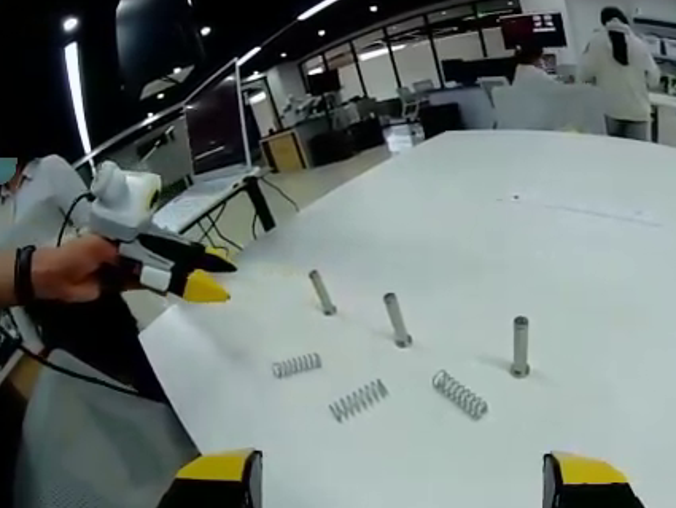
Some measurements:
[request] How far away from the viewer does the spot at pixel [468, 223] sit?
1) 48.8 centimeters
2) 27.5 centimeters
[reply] 1)
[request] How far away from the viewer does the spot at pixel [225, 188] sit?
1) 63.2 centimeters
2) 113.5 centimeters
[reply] 1)
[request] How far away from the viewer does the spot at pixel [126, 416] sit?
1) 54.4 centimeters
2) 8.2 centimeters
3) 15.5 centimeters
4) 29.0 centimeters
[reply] 4)
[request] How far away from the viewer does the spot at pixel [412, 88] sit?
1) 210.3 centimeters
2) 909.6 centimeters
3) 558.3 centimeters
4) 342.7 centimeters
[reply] 3)
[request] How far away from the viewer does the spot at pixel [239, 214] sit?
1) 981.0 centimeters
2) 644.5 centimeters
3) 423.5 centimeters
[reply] 3)
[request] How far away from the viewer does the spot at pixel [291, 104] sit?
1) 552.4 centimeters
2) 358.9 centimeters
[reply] 1)
